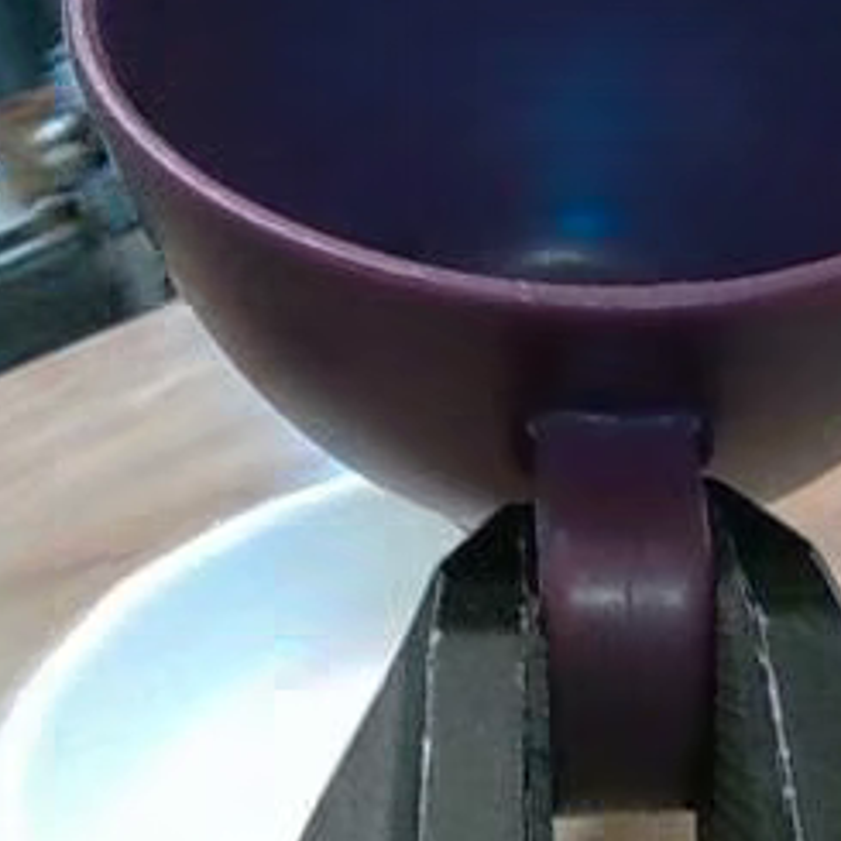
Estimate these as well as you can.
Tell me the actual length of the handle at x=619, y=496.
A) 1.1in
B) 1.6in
A
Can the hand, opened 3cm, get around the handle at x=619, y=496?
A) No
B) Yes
B
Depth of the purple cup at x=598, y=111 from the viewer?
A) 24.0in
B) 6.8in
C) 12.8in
B
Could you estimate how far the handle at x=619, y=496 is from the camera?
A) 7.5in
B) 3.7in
B
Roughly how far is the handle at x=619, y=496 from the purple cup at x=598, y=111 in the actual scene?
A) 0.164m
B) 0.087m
B
